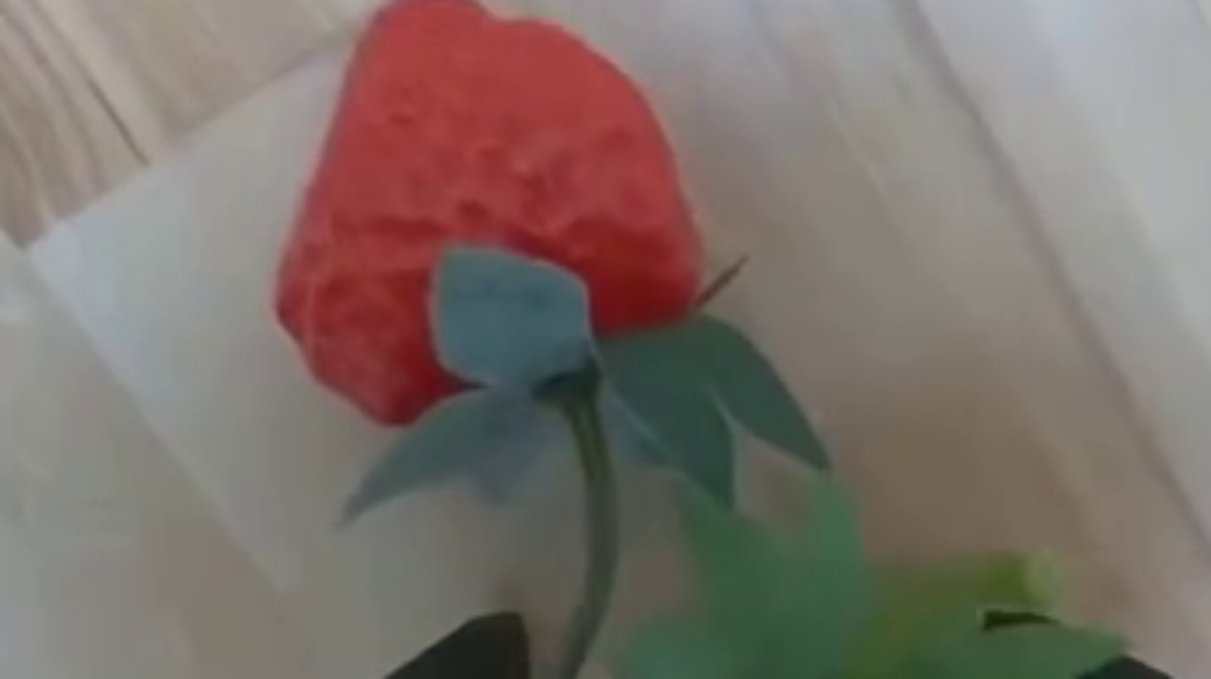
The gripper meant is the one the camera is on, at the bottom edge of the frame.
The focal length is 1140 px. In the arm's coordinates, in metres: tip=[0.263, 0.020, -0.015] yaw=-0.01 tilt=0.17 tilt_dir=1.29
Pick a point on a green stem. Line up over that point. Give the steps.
Green stem: at (596, 523)
Going straight down, the gripper lands at: (754, 651)
Gap right in the picture ≈ -0.015 m
Gap up in the picture ≈ 0.012 m
Picture right, in the arm's axes = (cos(yaw), sin(yaw)) = (cos(-0.01), sin(-0.01)) = (1.000, -0.010)
Picture up, in the arm's axes = (-sin(yaw), cos(yaw)) = (0.010, 1.000)
Move = gap right * picture right + gap up * picture up = -0.015 * (1.000, -0.010) + 0.012 * (0.010, 1.000) = (-0.015, 0.012) m
Goal = tip + move = (0.263, 0.020) + (-0.015, 0.012) = (0.248, 0.032) m
Distance to move = sqrt((-0.015)^2 + 0.012^2) = 0.019 m
Lined up before the move (within 0.02 m)? 0.019 < 0.02, so yes
